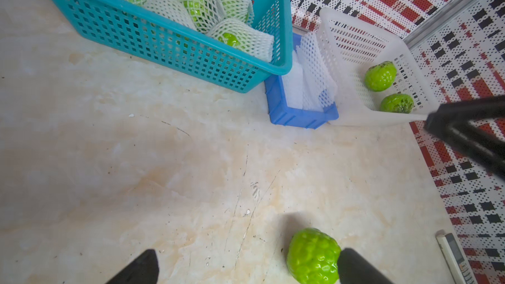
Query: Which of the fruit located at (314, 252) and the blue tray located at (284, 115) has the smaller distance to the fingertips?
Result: It's the fruit that's closer.
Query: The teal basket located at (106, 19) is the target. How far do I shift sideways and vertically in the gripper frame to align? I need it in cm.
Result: Move 18.2 cm to the left and 12.3 cm up.
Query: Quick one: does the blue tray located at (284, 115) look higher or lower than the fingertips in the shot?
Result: In the shot, the blue tray located at (284, 115) appears higher than the fingertips.
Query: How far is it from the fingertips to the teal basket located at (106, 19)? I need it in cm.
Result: 31.6 cm.
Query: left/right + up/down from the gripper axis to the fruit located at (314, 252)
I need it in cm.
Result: The sideways and vertical offset from the gripper's axis to the fruit located at (314, 252) is 8.8 cm to the right and 13.3 cm down.
